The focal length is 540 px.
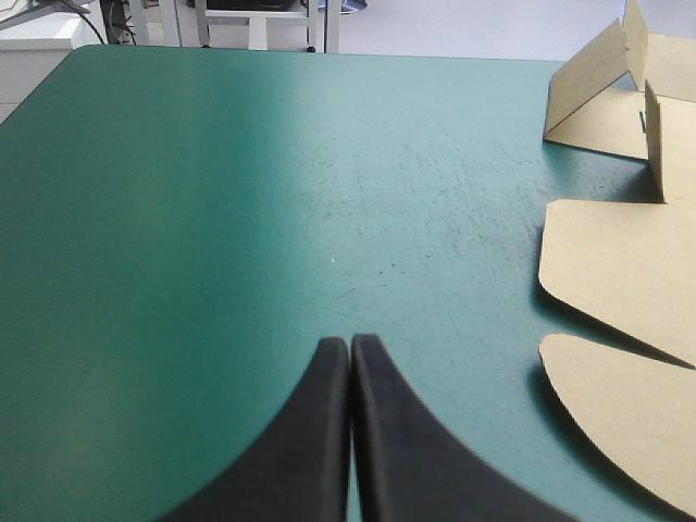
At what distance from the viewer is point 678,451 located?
30.3 centimetres

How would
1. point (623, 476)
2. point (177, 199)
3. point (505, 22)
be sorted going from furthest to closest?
point (505, 22)
point (177, 199)
point (623, 476)

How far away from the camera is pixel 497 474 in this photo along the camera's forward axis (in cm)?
6.8

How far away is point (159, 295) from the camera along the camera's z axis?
37.9 centimetres

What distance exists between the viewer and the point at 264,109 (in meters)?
0.609

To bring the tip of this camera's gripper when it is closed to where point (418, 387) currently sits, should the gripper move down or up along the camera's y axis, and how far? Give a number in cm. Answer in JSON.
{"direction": "down", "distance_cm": 6.2}

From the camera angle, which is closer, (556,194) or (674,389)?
(674,389)

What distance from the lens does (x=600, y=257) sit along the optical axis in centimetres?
43.1

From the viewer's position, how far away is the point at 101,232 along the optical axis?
1.409ft

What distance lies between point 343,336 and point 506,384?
0.348 ft

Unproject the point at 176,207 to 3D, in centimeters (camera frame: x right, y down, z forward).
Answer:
(-14.2, -2.3, 45.9)

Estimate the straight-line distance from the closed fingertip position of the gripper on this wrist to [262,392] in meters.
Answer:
0.216

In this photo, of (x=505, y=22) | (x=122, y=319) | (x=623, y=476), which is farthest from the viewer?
(x=505, y=22)

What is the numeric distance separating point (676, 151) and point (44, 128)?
2.143ft

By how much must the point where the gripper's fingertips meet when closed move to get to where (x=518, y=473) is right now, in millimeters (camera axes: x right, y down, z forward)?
(91, 97, 170)

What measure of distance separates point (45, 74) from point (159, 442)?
1189 millimetres

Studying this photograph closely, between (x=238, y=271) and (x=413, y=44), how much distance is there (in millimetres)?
2385

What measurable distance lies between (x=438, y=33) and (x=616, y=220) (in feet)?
7.984

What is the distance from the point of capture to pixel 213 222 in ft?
1.462

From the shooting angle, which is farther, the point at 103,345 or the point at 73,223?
the point at 73,223

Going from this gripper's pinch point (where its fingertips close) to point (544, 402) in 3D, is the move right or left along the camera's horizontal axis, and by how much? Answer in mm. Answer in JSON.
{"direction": "right", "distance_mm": 118}

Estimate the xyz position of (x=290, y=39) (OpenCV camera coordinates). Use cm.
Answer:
(-24.3, -89.9, 249.9)

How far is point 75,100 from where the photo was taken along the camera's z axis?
0.603m

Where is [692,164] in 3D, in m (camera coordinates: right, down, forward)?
(0.353, -0.070, 0.551)

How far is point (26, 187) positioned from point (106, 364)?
0.737 ft

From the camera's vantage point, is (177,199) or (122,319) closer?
(122,319)

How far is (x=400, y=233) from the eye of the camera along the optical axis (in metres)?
0.445
